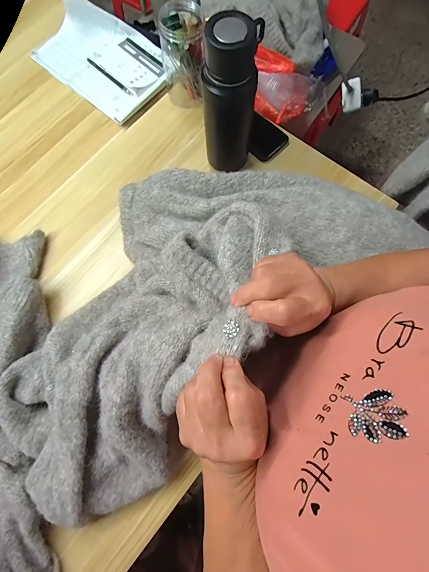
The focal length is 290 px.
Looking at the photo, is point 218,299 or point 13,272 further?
point 13,272

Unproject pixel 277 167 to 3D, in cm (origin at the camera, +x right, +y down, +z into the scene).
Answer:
(13.1, -24.5, 59.4)

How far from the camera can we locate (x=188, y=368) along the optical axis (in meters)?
0.288

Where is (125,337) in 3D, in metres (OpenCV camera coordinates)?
(-0.128, 0.074, 0.421)

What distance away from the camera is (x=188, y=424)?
224mm

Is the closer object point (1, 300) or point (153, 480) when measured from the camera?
point (153, 480)

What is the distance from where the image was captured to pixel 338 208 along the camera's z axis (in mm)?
403

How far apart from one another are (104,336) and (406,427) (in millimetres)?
358

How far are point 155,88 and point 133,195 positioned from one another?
0.993 ft

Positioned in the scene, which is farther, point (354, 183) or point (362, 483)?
point (354, 183)

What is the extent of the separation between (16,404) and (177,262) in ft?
1.091

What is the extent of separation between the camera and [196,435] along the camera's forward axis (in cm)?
21.7

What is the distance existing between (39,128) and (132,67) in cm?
24.3

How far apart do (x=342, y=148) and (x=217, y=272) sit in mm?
1331

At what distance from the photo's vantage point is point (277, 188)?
17.44 inches

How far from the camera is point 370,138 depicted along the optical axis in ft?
4.483

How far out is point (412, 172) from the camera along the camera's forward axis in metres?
0.521

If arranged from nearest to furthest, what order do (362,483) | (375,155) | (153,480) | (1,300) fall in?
(362,483) → (153,480) → (1,300) → (375,155)

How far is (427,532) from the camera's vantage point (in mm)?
144

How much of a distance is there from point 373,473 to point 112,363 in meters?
0.320

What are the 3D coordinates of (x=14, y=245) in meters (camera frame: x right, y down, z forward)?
(-0.368, -0.075, 0.540)

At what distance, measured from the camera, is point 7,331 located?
46.0 centimetres

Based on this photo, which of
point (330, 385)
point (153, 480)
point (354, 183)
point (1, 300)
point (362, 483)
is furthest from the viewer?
point (354, 183)
